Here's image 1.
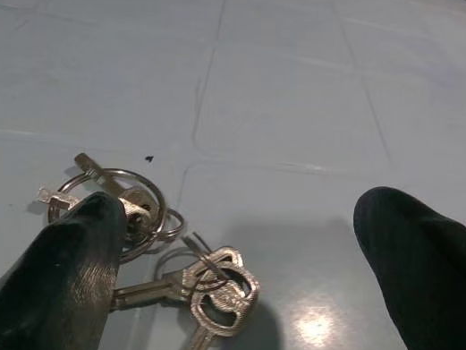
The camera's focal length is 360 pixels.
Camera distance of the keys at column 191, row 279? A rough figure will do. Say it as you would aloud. Five inches
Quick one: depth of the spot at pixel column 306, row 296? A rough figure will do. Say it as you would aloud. Five inches
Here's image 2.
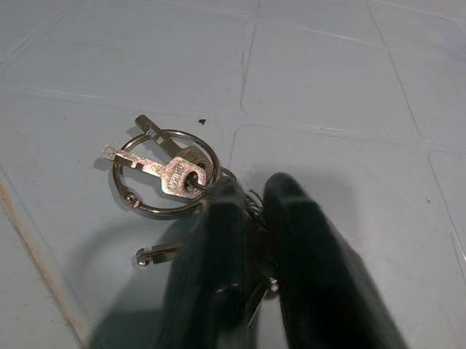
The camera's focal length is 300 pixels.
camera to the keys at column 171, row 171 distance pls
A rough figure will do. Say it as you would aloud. Four inches
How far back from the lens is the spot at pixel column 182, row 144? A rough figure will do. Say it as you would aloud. Five inches
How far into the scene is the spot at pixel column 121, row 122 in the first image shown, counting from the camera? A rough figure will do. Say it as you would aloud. Seven inches
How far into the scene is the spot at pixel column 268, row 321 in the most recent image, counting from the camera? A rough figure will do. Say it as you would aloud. Four inches
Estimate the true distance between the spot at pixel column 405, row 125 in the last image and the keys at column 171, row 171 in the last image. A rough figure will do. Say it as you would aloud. Six inches
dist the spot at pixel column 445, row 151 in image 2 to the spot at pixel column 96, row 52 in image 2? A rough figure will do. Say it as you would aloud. Eight inches
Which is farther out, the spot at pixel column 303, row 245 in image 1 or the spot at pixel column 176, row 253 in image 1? The spot at pixel column 303, row 245 in image 1
